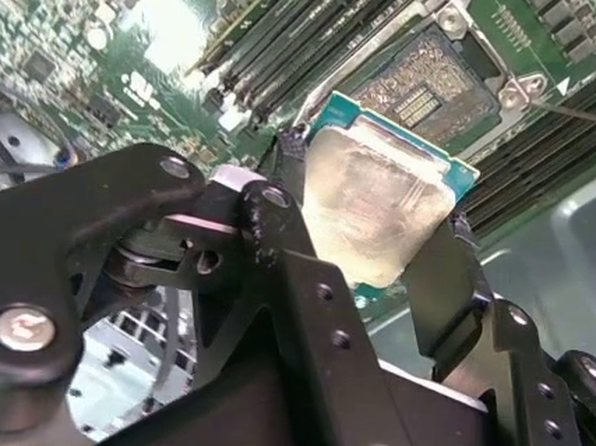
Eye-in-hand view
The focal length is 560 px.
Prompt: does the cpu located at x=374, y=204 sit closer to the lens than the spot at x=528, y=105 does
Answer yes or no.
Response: yes

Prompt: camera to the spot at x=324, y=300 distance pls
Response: approx. 8.5 cm

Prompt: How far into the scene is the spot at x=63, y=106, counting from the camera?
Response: approx. 26.9 cm

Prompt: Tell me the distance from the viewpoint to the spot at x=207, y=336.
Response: approx. 10.5 cm

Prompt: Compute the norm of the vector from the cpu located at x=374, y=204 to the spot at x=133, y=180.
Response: approx. 7.0 cm

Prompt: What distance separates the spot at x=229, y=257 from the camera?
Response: approx. 10.9 cm

